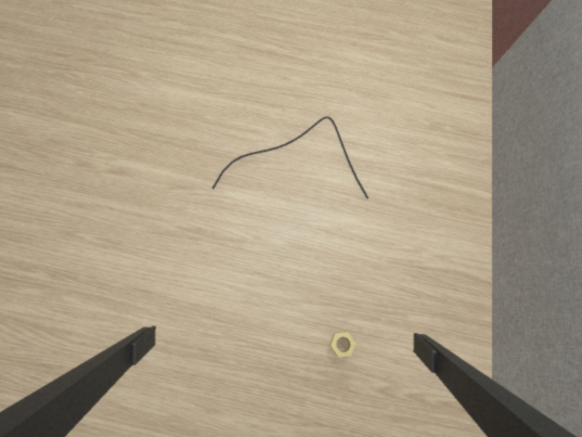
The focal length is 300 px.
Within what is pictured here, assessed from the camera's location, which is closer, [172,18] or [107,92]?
[107,92]

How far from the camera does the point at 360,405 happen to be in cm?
34.7

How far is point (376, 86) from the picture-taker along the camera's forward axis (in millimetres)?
479

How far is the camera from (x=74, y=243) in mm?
388

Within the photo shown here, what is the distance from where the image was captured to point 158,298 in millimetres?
373

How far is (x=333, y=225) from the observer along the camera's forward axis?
0.408m

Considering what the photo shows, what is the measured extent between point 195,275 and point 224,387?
133 mm

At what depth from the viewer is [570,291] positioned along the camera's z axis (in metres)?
0.532

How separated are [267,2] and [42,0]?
1.264 feet

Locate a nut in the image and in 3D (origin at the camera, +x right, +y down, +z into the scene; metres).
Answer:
(347,349), at (0.067, 0.154, 0.356)

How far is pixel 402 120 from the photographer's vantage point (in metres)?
0.461

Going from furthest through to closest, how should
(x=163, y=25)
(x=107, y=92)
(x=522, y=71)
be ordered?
1. (x=522, y=71)
2. (x=163, y=25)
3. (x=107, y=92)

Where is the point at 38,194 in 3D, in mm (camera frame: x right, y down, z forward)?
(-341, -33, 405)

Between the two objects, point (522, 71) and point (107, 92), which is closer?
point (107, 92)

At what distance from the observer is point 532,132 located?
701 mm

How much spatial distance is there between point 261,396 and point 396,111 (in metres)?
0.439

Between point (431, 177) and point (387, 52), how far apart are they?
23.6cm

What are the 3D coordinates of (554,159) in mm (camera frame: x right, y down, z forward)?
(557, -124, 622)
